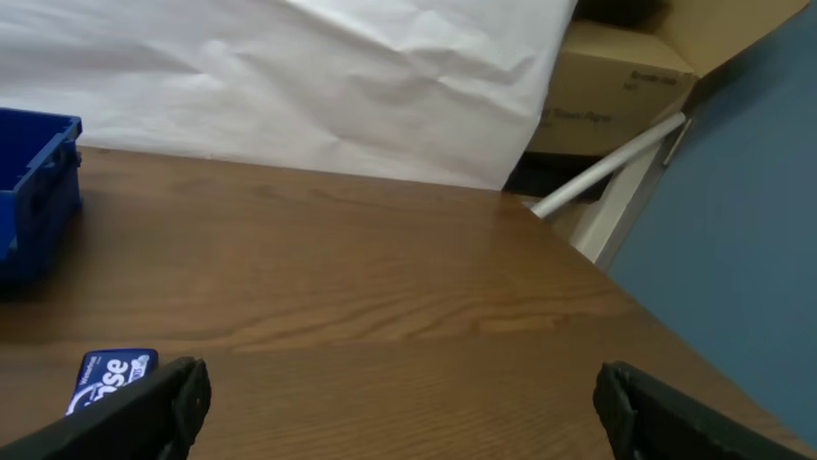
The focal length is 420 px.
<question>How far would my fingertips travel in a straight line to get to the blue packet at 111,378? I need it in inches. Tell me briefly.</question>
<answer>9.0 inches in a straight line.</answer>
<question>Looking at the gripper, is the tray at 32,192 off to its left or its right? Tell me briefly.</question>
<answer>Left, I think.</answer>
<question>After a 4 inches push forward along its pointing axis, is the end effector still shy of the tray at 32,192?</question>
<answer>Yep</answer>
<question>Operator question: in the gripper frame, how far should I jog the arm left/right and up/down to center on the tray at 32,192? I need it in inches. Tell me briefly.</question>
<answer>It's 10.5 inches to the left and 1.5 inches down.</answer>
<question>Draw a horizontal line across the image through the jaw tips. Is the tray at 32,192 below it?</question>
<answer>Nope.</answer>
